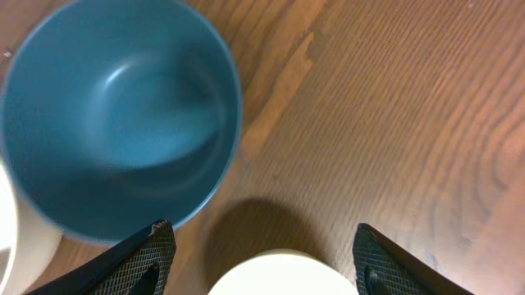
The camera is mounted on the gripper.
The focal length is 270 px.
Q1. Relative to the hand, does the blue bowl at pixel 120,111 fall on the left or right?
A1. left

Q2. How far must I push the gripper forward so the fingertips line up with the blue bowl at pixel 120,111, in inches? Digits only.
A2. 6.2

